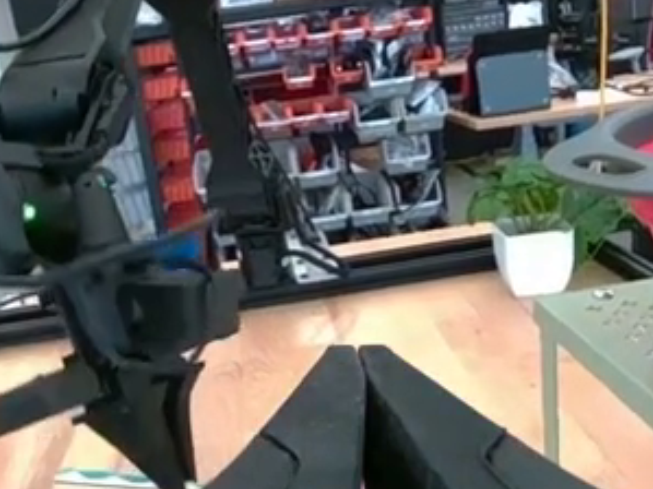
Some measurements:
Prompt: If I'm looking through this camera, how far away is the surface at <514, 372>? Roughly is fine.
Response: Depth: 59 cm.

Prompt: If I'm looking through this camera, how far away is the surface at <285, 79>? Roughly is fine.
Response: Depth: 244 cm.

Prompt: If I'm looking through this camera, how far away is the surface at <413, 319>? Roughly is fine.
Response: Depth: 71 cm.

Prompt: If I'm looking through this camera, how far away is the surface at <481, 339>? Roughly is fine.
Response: Depth: 65 cm.

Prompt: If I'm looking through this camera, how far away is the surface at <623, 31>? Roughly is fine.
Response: Depth: 397 cm.

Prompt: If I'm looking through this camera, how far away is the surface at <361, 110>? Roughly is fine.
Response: Depth: 246 cm.

